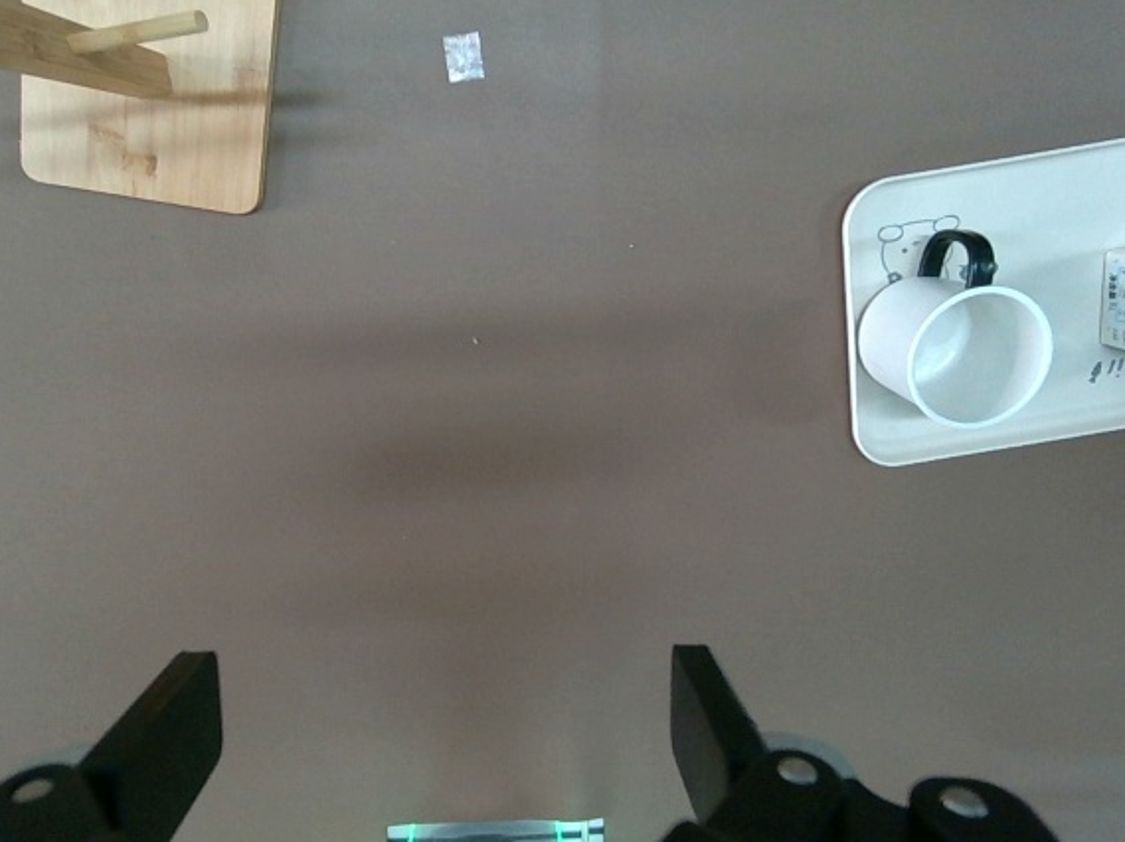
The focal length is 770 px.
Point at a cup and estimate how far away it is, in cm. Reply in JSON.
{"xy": [963, 352], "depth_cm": 57.2}
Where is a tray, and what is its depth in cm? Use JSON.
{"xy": [1048, 208], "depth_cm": 54.9}
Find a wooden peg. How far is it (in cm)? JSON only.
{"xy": [186, 22], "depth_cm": 35.5}
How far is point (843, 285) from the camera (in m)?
0.561
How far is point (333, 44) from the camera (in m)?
0.509
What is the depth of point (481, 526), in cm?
60.0
